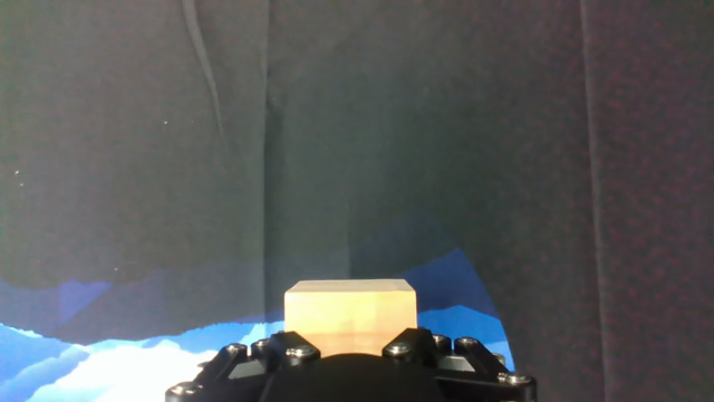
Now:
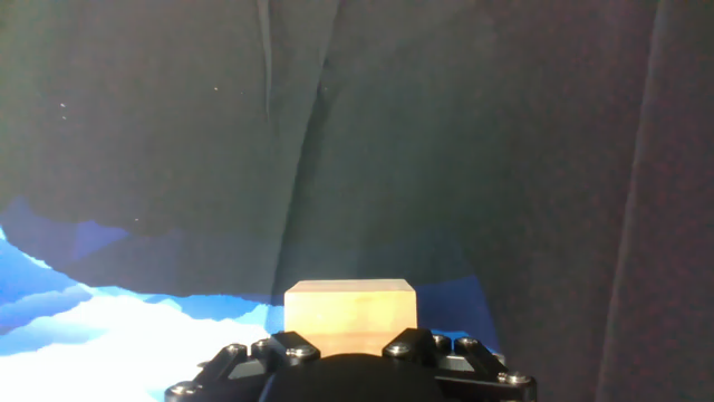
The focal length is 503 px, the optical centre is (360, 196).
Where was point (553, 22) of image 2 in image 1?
out of view
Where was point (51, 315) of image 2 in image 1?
[53, 382]
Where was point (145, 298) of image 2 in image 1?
[142, 344]
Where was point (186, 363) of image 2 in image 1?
hidden
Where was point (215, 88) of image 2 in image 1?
[166, 122]
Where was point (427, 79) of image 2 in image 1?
[372, 66]
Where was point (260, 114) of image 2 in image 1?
[215, 137]
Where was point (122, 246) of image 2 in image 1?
[107, 298]
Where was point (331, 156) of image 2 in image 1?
[295, 163]
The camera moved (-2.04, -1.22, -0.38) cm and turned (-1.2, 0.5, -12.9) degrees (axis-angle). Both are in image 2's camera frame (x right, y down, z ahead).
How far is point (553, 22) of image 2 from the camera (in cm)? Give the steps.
In image 1: out of view, so can't triangulate
Depth ~ 34.2 cm
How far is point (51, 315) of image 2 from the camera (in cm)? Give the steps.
In image 1: (53, 382)
Lens distortion: small
With the camera's turn undone = (53, 382) rotated by (1.2, -0.5, 12.9) degrees = (16, 298)
Parallax in x = 16 - 51 = -35 px
Pixels from centre = 16 - 360 = -344 px
Depth = (focal length * move right - pixels from centre * move ahead) / parallax = (503 * (-2.04) - (-344) * (-0.38)) / (-35) = (-1026.12 - 130.72) / (-35) = -1156.84 / (-35) = 33.1 cm
